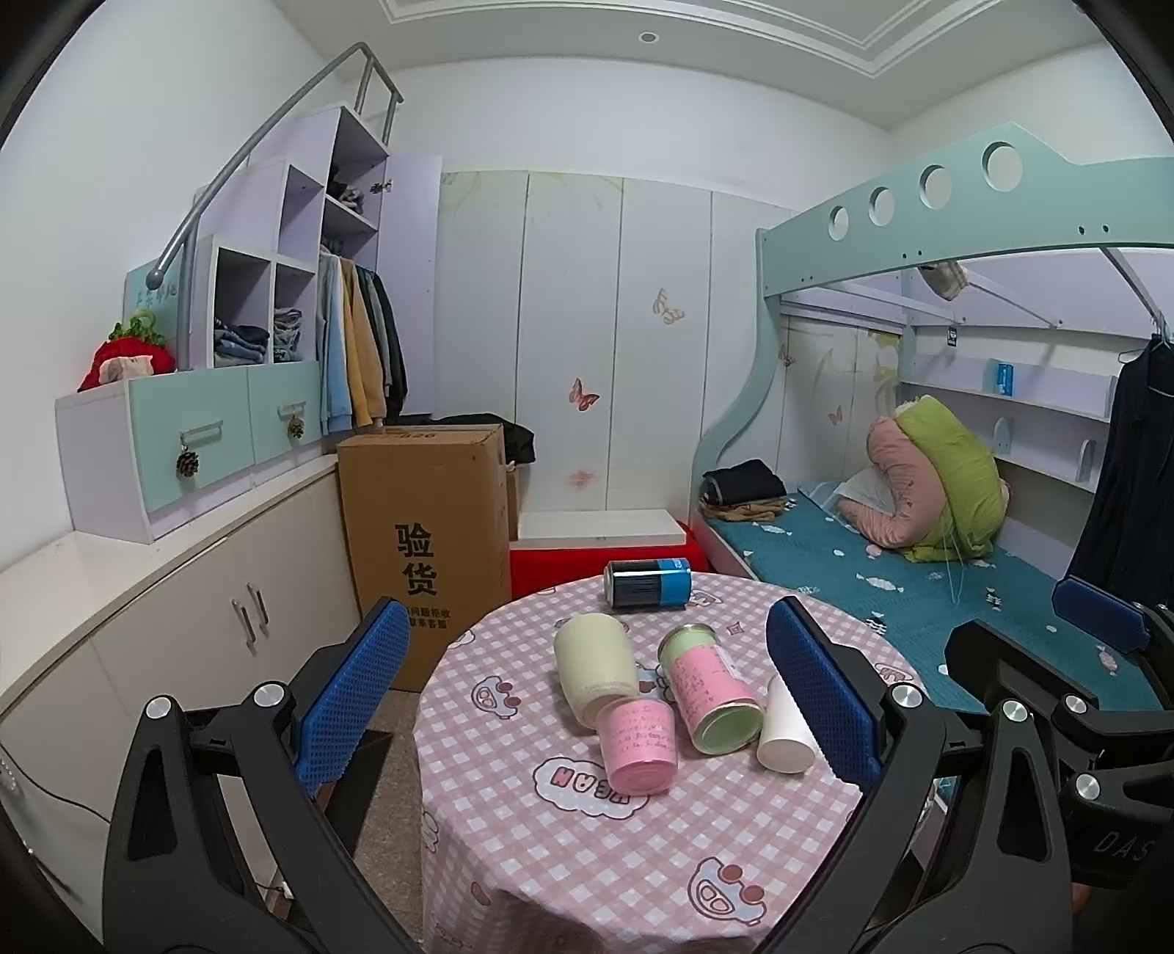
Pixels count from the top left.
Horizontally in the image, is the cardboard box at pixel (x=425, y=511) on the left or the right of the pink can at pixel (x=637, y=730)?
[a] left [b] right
[a]
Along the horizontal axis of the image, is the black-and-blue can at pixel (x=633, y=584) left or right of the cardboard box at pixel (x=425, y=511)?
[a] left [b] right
[b]
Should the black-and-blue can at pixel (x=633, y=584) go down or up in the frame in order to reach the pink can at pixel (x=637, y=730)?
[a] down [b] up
[a]
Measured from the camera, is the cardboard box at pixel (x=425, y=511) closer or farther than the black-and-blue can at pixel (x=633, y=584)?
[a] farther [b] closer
[a]
